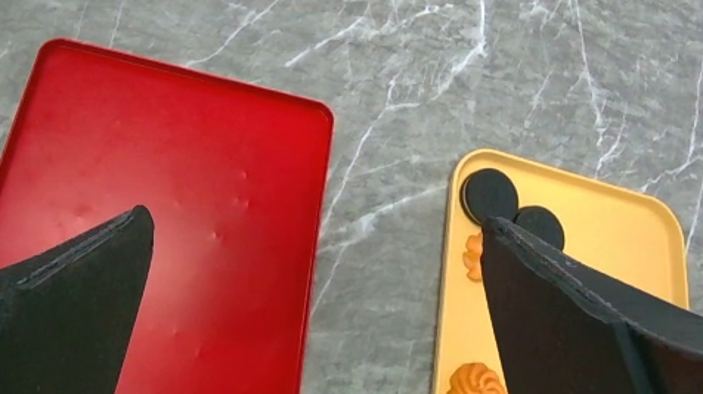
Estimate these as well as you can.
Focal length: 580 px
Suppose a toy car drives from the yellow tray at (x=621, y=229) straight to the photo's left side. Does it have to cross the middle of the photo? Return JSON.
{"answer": "yes"}

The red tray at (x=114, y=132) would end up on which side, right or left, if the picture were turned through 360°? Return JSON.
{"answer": "left"}

